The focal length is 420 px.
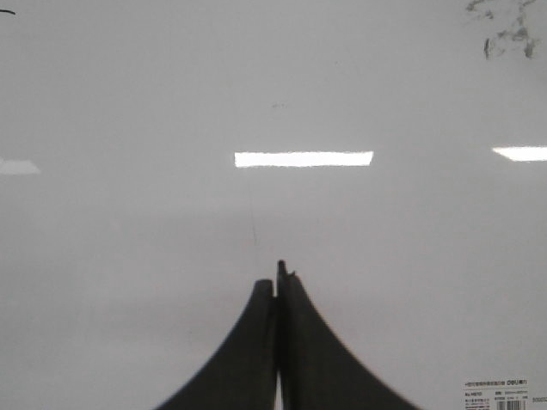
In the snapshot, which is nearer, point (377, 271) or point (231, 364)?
point (231, 364)

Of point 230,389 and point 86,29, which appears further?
point 86,29

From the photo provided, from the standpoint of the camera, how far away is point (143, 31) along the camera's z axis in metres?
0.31

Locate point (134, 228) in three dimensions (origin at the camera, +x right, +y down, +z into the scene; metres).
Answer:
(-0.102, 0.017, 0.312)

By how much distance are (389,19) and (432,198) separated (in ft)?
0.45

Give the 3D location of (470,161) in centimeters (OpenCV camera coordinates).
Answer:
(14.4, -3.2, 31.3)

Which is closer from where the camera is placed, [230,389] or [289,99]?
[230,389]

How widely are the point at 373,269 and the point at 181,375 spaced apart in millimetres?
161

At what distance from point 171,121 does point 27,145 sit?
0.11m

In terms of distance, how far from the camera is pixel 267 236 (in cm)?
31.0

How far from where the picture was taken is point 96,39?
0.32 meters

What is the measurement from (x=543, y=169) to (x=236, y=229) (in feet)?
0.76

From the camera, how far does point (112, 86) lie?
315 mm

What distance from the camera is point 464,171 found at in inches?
12.33

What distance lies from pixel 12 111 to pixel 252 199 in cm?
19.0

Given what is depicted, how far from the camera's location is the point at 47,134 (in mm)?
315

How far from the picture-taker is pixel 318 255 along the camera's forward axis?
12.17 inches

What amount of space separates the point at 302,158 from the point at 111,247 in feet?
0.51

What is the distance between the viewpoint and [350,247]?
0.31 metres

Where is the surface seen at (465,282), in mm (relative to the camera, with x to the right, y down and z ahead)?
(140, 56, 312)

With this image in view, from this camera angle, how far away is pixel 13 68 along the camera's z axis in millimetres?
315
